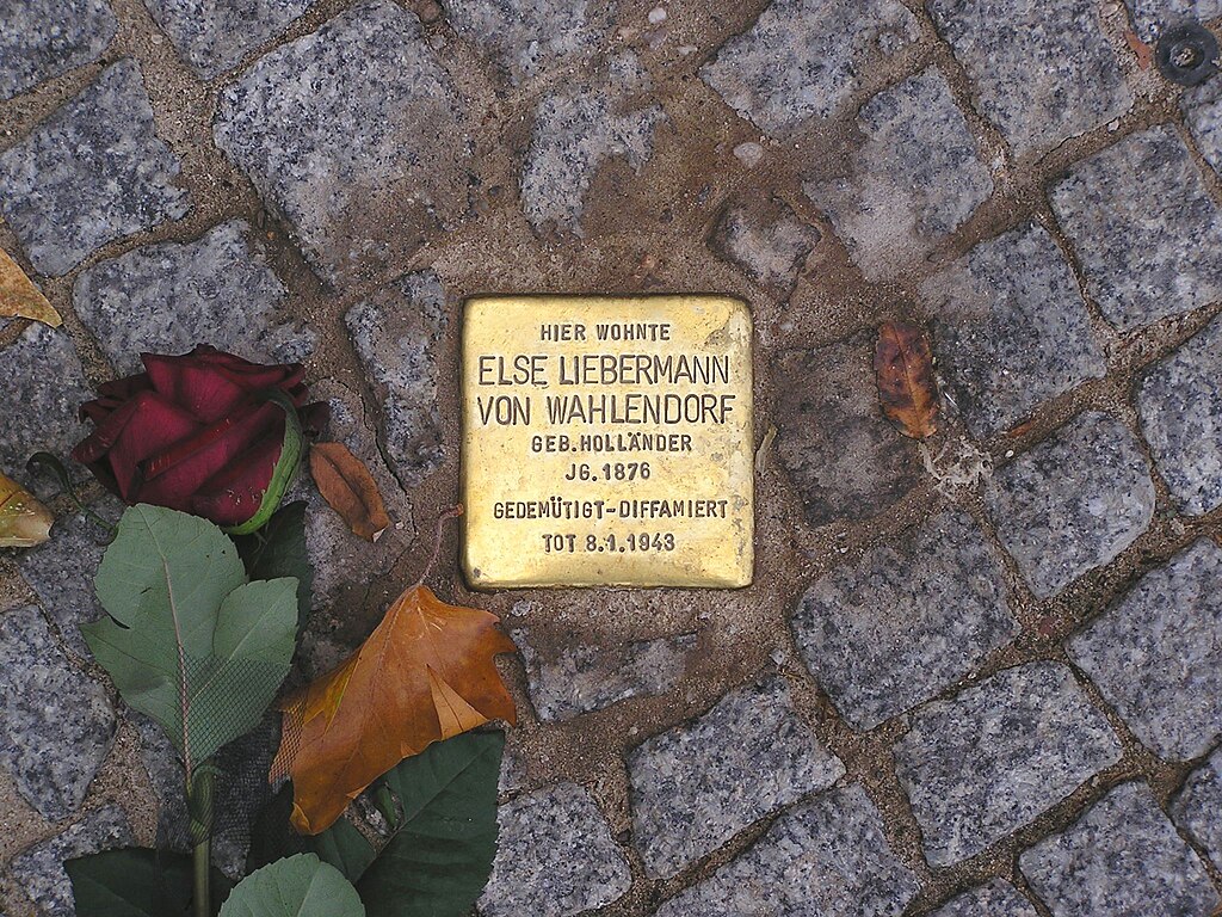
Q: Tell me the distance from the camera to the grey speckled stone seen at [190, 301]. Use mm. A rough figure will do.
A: 450 mm.
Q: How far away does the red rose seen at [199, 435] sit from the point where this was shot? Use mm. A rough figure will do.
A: 400 mm.
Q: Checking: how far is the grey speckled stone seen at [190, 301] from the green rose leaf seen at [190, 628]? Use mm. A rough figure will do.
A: 115 mm.
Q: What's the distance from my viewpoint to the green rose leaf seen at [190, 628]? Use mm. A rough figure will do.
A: 405 mm.
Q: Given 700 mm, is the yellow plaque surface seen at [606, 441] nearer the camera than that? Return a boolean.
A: True
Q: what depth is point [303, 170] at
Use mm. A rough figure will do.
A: 451 mm.
